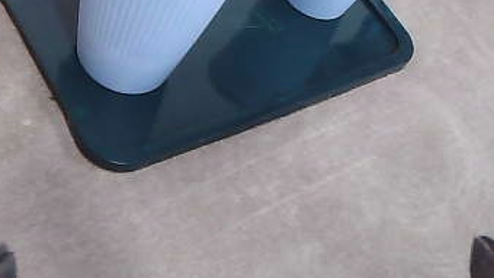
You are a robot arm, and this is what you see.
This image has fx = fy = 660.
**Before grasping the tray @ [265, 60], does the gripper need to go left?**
nope

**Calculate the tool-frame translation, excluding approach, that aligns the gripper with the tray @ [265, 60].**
0.5 inches right / 2.2 inches down

